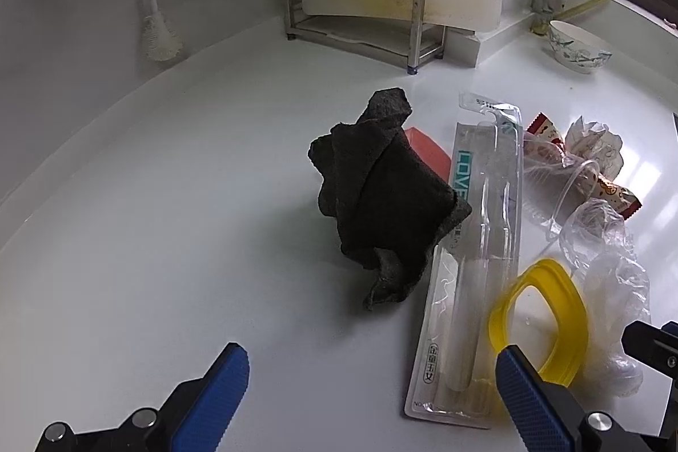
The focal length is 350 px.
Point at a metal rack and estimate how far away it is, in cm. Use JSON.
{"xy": [409, 44], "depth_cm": 35.2}
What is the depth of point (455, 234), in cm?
22.1
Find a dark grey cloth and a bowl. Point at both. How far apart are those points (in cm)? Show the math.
Dark grey cloth: pixel (390, 204), depth ~ 20.2 cm
Bowl: pixel (577, 49), depth ~ 40.5 cm
Offset across the image ~ 41.7 cm
Depth offset = 40.5 - 20.2 = 20.3 cm
Distance = sqrt(offset across the image**2 + depth offset**2) = sqrt(41.7**2 + 20.3**2) = 46.4 cm
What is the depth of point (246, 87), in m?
0.361
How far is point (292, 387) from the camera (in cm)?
18.3
